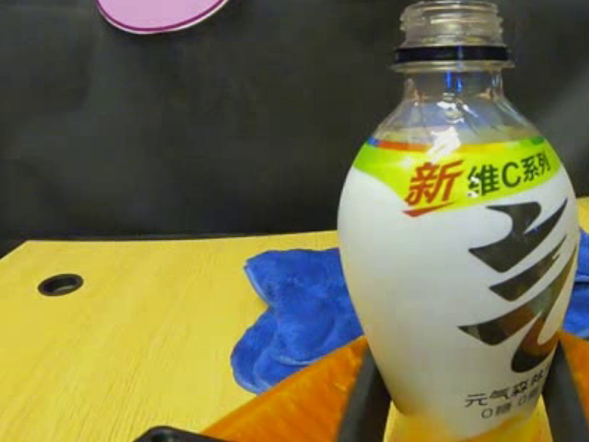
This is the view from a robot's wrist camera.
The camera sees the spot at (370, 236) at a depth of 0.10 metres.
By my estimate, the spot at (393, 260) is 0.10 metres from the camera.
The spot at (460, 298) sits 0.09 metres from the camera.
The direct distance between the spot at (142, 97) and the spot at (77, 86) works out to 0.10 metres.
Between the spot at (77, 86) and the spot at (488, 285), the lens is nearest to the spot at (488, 285).
The spot at (142, 97) lies at roughly 0.59 metres from the camera.
By my estimate, the spot at (358, 84) is 0.56 metres from the camera.
